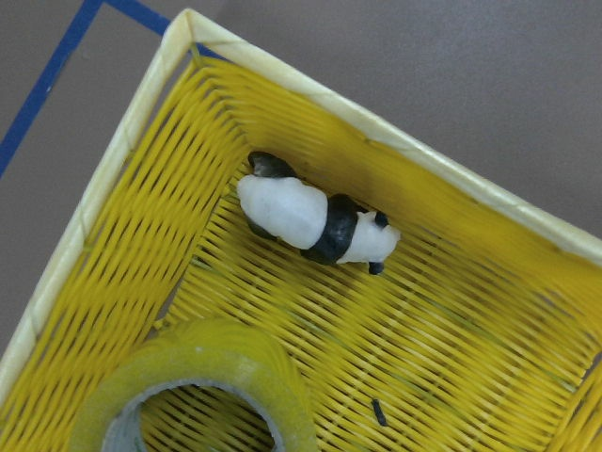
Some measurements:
Prompt: Is the point at [476, 106] more than 100 mm from where the picture was taken?
[A] Yes
[B] No
Response: A

Prompt: Is the point at [447, 106] more than 100 mm from where the picture was taken?
[A] No
[B] Yes
Response: B

Prompt: Is the point at [419, 77] more than 500 mm from where the picture was taken?
[A] No
[B] Yes
Response: A

Prompt: Is the point at [594, 203] more than 320 mm from where the picture was taken?
[A] Yes
[B] No
Response: B

Prompt: Is the point at [598, 101] more than 330 mm from where the picture was taken?
[A] No
[B] Yes
Response: A

Prompt: Is the point at [277, 24] more than 400 mm from where the picture was taken?
[A] Yes
[B] No
Response: B

Prompt: Estimate the distance from the camera to the point at [329, 309].
[A] 239 mm
[B] 147 mm
Response: A

Prompt: Estimate the true distance between the point at [594, 203] and the point at [447, 106].
[A] 98 mm
[B] 46 mm
Response: A

